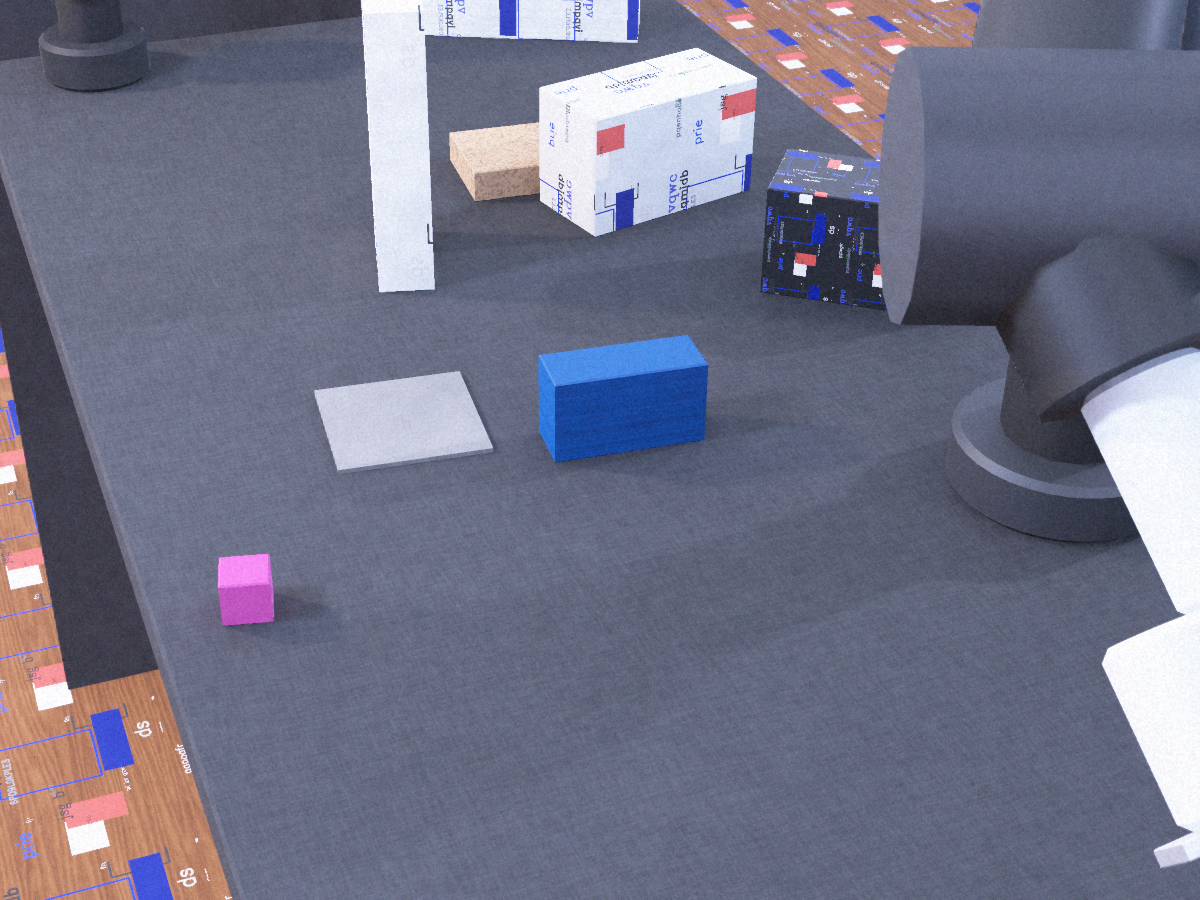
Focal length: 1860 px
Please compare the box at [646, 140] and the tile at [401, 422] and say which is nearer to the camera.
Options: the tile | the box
the tile
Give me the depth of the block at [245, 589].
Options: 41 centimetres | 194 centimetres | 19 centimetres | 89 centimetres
89 centimetres
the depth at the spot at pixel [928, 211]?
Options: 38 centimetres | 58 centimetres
58 centimetres
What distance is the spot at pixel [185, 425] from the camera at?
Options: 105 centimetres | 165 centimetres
105 centimetres
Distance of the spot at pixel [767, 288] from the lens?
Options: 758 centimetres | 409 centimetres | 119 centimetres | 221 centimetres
119 centimetres
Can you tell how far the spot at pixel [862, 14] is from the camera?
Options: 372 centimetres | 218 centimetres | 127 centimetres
372 centimetres
